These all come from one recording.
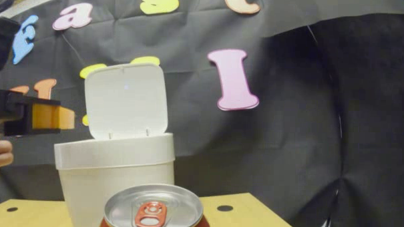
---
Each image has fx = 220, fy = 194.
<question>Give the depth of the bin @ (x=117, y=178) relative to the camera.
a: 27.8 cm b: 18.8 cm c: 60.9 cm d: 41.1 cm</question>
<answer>a</answer>
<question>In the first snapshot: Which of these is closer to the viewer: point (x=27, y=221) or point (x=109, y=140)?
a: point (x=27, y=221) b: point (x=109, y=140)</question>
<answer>b</answer>
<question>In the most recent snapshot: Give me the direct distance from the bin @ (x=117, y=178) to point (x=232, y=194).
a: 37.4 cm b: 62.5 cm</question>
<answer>b</answer>
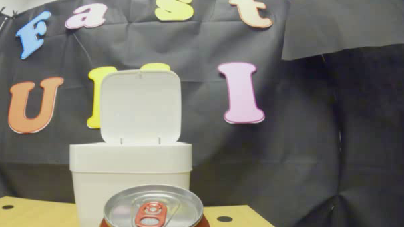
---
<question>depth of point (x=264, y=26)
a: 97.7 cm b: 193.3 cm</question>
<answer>a</answer>
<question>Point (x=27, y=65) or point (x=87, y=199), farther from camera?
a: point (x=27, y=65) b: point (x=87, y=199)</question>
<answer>a</answer>
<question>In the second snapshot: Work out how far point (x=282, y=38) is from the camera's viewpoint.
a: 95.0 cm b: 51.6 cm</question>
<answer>a</answer>
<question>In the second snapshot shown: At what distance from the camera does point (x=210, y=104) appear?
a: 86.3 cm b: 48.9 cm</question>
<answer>a</answer>
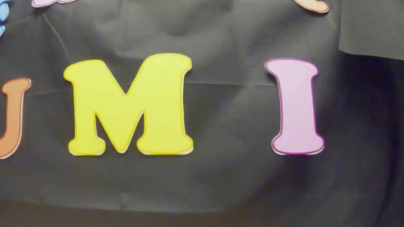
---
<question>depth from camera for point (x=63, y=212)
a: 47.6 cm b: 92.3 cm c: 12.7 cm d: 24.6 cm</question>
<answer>a</answer>
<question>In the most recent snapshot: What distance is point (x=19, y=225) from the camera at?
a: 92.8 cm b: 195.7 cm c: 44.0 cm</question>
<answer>c</answer>
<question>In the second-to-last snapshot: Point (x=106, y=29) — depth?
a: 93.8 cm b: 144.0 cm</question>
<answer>a</answer>
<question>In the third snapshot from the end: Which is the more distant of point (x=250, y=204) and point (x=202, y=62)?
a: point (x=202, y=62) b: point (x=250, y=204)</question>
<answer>a</answer>
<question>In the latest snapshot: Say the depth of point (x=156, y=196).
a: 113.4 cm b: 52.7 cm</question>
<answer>b</answer>
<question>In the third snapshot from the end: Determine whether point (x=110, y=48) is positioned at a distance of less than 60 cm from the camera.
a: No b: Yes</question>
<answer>a</answer>
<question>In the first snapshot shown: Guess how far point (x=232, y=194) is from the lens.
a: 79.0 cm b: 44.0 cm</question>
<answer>a</answer>
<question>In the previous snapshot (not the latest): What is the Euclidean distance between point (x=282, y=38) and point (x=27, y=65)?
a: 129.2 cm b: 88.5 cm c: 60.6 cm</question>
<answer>a</answer>
